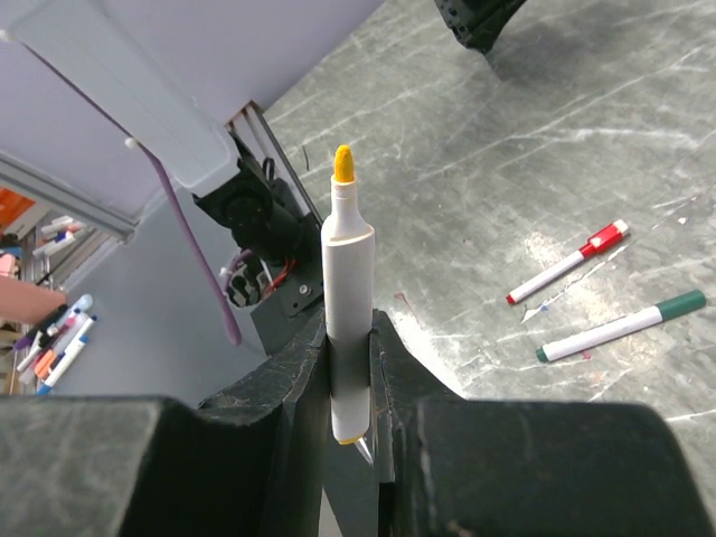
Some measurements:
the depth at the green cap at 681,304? About 31.6 centimetres.
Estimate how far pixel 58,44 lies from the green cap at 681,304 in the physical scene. Best guess: 46.5 centimetres.
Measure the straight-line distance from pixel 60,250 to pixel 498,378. approx 85.3 centimetres
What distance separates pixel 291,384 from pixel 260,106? They're about 70.3 centimetres apart.
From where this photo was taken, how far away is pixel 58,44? It's 28.3 centimetres away.
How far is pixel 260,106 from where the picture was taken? 70.9 centimetres from the camera.
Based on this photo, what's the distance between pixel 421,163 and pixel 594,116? Straight line: 17.6 centimetres.
